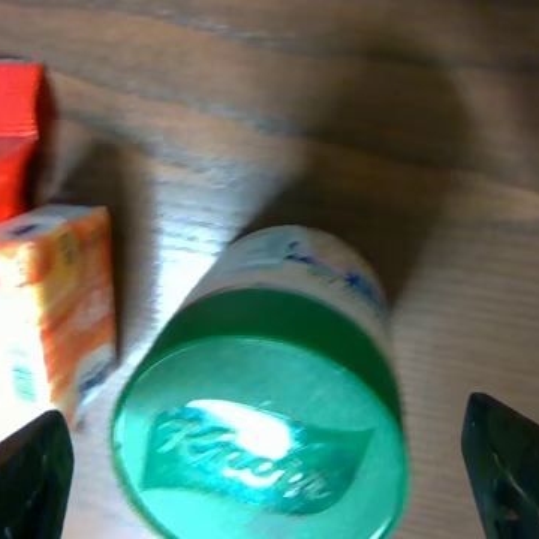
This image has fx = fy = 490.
What is the position of the green-lidded jar relative to the gripper's fingertip point, as x, y, z in cm with camera axes x right, y forward, z up?
(0.2, 1.0, -0.6)
